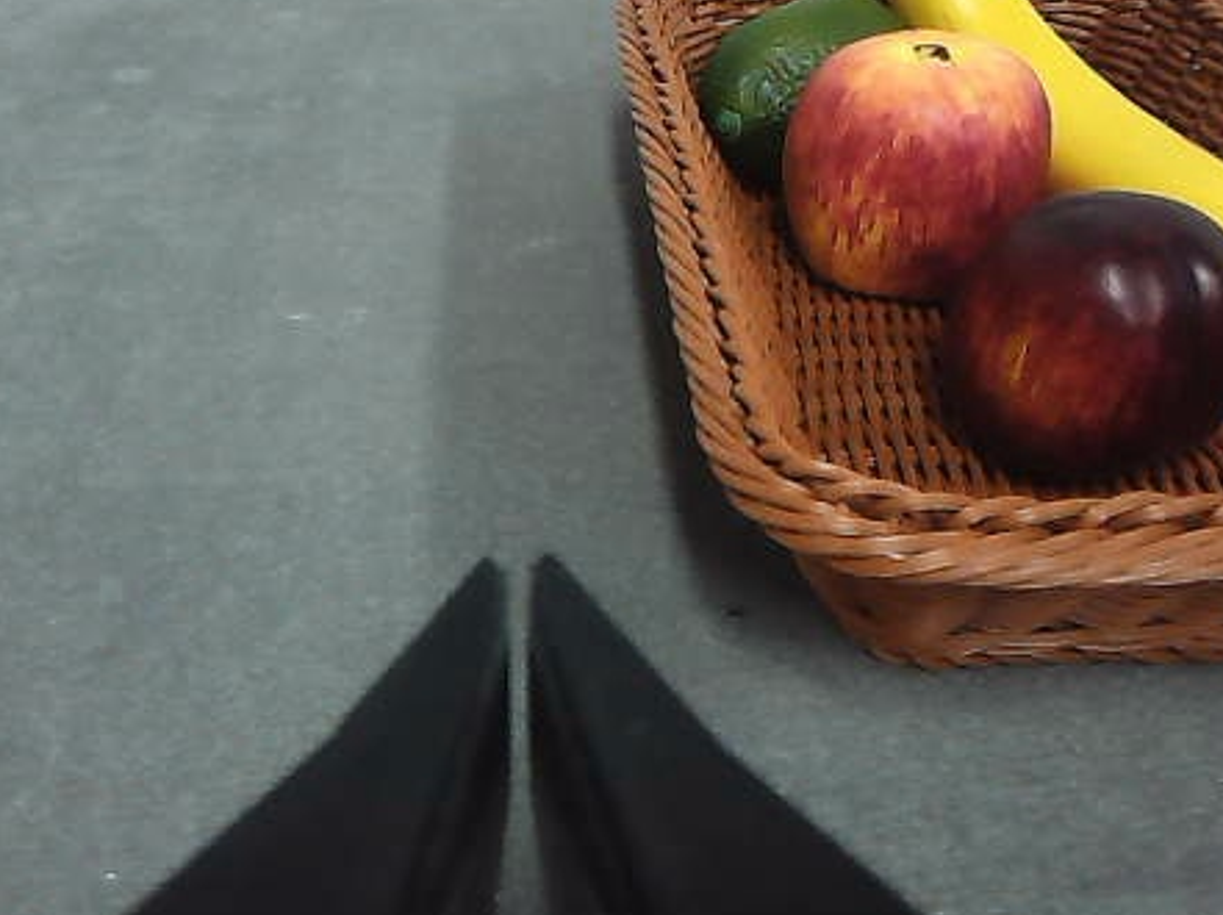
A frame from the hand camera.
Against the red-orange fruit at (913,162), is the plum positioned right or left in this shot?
right
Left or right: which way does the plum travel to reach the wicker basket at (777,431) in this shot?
left
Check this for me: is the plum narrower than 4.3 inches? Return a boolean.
true
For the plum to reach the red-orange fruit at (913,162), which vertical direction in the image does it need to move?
up
